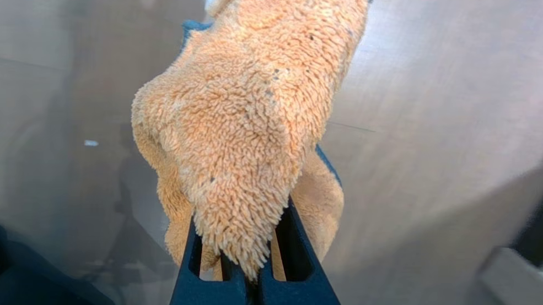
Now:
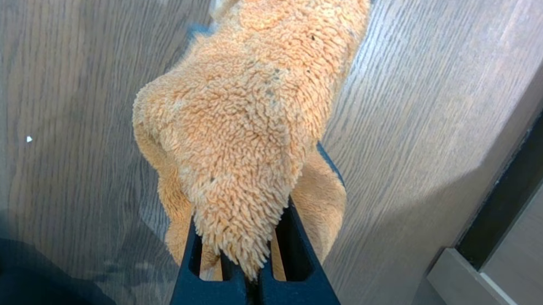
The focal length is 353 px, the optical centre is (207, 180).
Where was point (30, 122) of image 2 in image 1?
[87, 127]
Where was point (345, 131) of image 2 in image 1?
[405, 132]
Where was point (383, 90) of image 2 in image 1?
[445, 90]
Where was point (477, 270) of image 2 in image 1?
[537, 268]
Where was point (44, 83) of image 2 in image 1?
[104, 87]
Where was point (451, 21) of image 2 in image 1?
[517, 21]
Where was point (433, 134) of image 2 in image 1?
[493, 133]
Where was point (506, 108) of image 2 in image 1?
out of view
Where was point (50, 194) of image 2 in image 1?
[104, 199]
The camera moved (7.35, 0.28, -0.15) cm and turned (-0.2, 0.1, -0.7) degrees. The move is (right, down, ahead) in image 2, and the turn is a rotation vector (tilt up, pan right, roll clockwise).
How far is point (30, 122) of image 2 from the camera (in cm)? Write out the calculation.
In image 1: (87, 127)
Lens distortion: small
With the camera's turn undone = (87, 127) rotated by (0.2, -0.1, 0.7) degrees = (87, 124)
Parallax in x = 87 − 30 = 57 px
Pixels from centre = 87 − 207 = -120 px
Depth = (focal length × move right − pixels from centre × move ahead) ÷ parallax = (353 × 7.35 − (-120) × (-0.15)) ÷ 57 = (2594.55 − 18) ÷ 57 = 2576.55 ÷ 57 = 45.2 cm
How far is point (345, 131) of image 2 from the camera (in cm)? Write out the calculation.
In image 1: (405, 132)
Lens distortion: small
With the camera's turn undone = (405, 132) rotated by (0.2, -0.1, 0.7) degrees = (405, 133)
Parallax in x = 405 − 345 = 60 px
Pixels from centre = 405 − 207 = 198 px
Depth = (focal length × move right − pixels from centre × move ahead) ÷ parallax = (353 × 7.35 − 198 × (-0.15)) ÷ 60 = (2594.55 − (-29.7)) ÷ 60 = 2624.25 ÷ 60 = 43.7 cm
